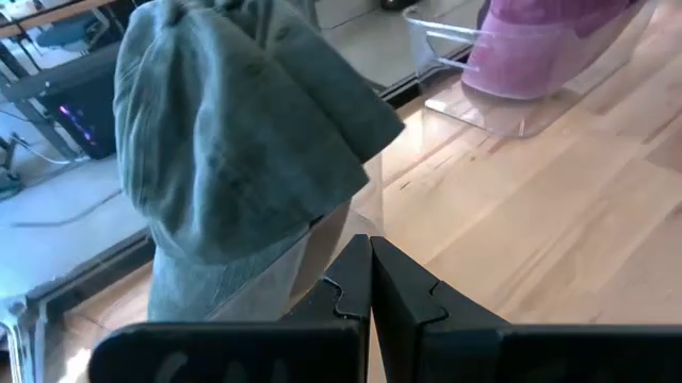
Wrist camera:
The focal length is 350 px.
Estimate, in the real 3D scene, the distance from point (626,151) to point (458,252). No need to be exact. 182mm
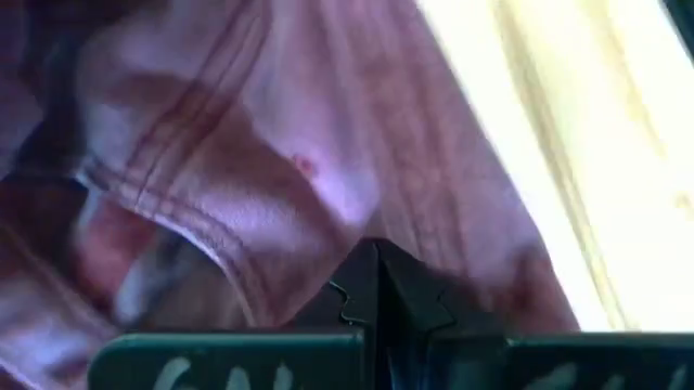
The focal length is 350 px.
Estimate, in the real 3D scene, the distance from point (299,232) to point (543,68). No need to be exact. 119mm
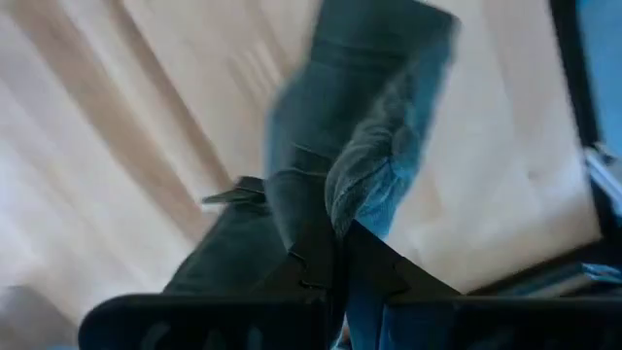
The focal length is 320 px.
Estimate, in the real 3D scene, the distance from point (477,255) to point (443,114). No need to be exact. 161mm
